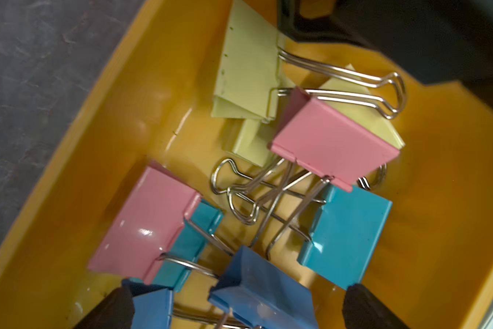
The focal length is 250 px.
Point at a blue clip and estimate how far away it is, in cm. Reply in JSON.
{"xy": [349, 220], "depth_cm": 13.4}
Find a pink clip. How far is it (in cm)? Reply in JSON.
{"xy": [320, 140], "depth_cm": 11.9}
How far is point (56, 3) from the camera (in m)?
0.16
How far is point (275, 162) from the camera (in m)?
0.14
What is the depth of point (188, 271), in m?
0.14
